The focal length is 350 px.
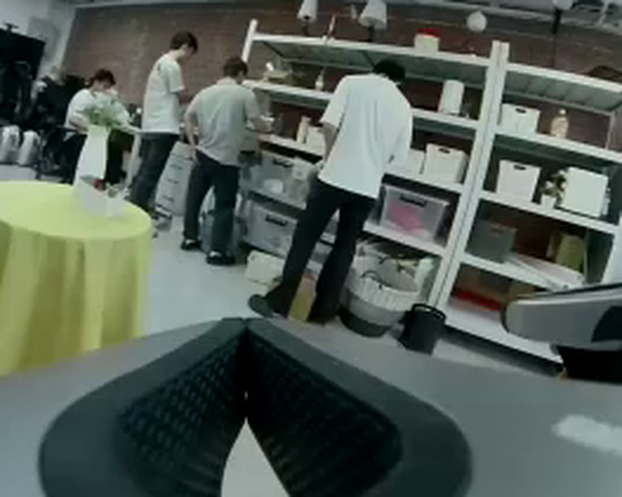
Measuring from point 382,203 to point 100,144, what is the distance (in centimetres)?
192.4

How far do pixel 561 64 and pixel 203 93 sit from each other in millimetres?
2835

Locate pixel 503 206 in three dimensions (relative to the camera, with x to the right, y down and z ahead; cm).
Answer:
(145.5, -26.6, 261.8)

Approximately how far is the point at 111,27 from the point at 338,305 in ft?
16.534

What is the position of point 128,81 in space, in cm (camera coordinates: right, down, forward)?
(-244.7, -220.7, 398.5)

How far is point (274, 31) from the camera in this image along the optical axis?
320.0 cm

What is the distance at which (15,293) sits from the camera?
0.633m

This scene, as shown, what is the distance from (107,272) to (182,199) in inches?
103.61

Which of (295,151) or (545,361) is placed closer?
(545,361)

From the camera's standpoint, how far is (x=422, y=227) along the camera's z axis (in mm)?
2396

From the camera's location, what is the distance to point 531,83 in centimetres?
217.4

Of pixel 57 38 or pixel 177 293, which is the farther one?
pixel 57 38

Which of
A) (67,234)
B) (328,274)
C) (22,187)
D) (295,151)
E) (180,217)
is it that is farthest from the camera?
(180,217)

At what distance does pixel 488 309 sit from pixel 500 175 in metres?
1.035

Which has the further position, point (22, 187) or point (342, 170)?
point (342, 170)

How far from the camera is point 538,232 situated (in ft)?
8.435

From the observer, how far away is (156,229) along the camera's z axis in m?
2.838

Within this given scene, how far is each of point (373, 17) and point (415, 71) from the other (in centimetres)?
58.6

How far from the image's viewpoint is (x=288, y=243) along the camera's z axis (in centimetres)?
267.6

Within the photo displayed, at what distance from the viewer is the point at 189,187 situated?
2.550 metres

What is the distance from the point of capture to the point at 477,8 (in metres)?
2.405

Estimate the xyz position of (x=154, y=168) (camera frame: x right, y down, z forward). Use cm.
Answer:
(-122.0, -59.8, 254.0)

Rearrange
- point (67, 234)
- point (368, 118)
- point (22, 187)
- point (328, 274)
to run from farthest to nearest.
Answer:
point (328, 274)
point (368, 118)
point (22, 187)
point (67, 234)
